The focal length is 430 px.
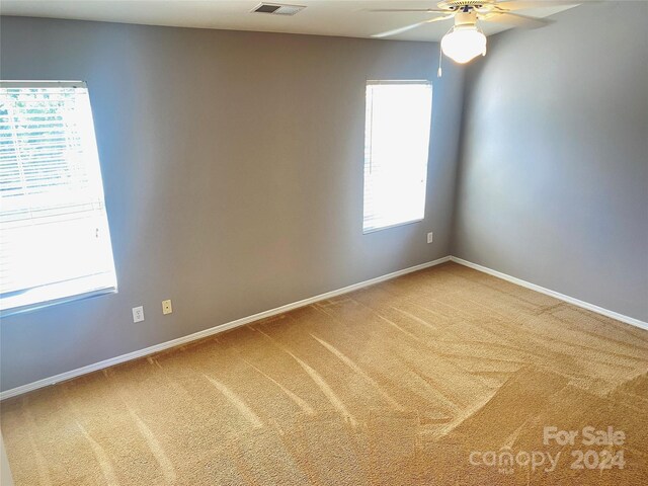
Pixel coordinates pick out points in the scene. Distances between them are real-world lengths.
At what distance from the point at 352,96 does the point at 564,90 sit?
5.71ft

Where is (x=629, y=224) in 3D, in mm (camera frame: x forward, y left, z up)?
(3371, -2367, 145)

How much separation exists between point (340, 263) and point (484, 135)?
194 cm

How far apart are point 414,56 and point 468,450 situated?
10.7 feet

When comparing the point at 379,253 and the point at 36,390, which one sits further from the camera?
the point at 379,253

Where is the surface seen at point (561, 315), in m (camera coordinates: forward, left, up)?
(3.63, -1.98, -0.61)

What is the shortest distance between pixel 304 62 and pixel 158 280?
6.44 feet

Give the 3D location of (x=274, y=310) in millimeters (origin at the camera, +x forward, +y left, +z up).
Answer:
(3723, 420, -576)

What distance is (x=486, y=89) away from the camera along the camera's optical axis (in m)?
4.21

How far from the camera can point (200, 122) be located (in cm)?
300

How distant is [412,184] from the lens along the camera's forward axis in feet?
14.5

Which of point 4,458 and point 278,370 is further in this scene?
point 278,370

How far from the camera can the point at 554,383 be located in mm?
2754

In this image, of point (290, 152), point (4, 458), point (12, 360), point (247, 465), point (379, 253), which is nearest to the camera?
point (4, 458)

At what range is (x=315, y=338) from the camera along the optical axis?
3320mm

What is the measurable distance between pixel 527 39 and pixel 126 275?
149 inches

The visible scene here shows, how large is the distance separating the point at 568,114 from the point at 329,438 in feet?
10.4

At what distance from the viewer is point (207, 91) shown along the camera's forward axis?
9.75ft

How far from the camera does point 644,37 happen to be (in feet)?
10.1

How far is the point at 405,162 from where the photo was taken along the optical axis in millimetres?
4289

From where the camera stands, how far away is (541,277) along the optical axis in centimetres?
407

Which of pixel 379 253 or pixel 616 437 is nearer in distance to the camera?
pixel 616 437

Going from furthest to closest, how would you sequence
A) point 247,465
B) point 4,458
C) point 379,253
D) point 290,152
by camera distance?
1. point 379,253
2. point 290,152
3. point 247,465
4. point 4,458
